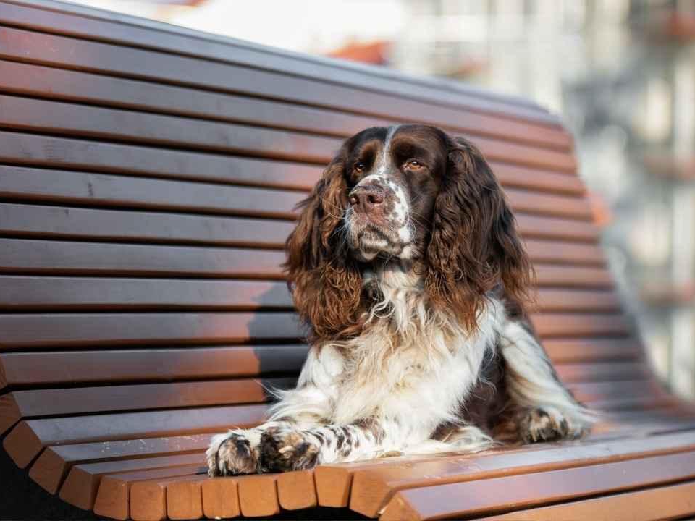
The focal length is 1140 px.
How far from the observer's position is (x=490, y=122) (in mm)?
5272

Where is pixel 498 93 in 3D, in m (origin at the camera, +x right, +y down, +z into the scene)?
(0.73, -0.81, 5.55)

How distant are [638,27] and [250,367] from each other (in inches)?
850

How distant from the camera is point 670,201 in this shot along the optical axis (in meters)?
23.2

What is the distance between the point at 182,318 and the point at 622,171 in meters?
20.9

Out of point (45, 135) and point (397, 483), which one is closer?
point (397, 483)

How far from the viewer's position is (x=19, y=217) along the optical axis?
3299mm

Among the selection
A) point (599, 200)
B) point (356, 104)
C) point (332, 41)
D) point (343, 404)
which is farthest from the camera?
point (332, 41)

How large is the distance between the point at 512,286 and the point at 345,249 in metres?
0.53

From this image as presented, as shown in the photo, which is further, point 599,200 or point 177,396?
point 599,200

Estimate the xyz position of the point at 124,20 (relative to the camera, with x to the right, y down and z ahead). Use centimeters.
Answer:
(-76, -82, 392)

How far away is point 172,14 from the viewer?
386 inches

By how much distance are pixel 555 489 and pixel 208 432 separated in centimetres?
117

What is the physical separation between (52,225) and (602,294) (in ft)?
9.38

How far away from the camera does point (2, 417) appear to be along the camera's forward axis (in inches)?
122

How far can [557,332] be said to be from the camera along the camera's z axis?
4.93m

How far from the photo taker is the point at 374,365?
3.33 m

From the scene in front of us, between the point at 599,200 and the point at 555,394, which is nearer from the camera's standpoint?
the point at 555,394

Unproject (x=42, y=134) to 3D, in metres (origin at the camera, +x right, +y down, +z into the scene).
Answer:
(-0.92, -0.38, 3.45)

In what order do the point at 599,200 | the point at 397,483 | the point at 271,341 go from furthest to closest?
1. the point at 599,200
2. the point at 271,341
3. the point at 397,483

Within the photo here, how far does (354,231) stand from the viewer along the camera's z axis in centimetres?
337

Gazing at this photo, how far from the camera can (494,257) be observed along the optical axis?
356 centimetres

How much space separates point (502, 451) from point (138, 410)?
109 cm
